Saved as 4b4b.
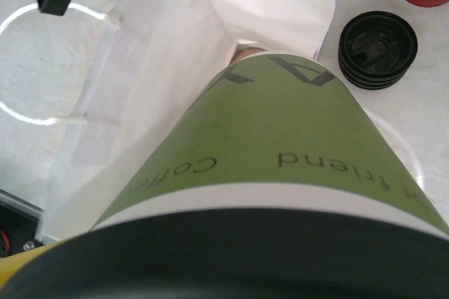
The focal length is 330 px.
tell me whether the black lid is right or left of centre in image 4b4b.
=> Right.
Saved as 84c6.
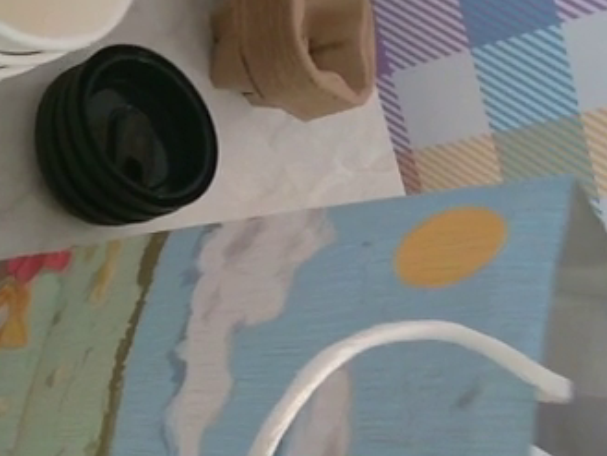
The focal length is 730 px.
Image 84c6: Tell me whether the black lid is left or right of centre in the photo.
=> Left.
